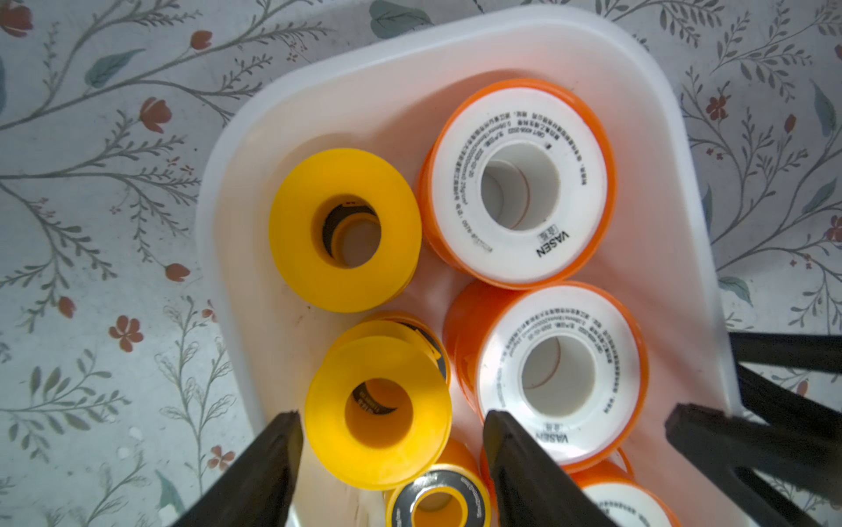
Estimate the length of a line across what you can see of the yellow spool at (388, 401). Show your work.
Physical size ≈ 5.2 cm
Opposite edges: (314, 450), (437, 370)
Apparent size = √((437 − 314)² + (450 − 370)²) = 147 px
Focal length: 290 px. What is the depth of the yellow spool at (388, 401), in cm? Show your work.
Depth = focal length × physical size / apparent size = 290 × 5.2 / 147 = 10.3 cm
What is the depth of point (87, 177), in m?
0.147
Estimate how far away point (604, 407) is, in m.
0.108
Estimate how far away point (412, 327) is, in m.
0.131
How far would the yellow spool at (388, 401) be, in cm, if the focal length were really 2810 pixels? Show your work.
Depth = focal length × physical size / apparent size = 2810 × 5.2 / 147 = 99.4 cm
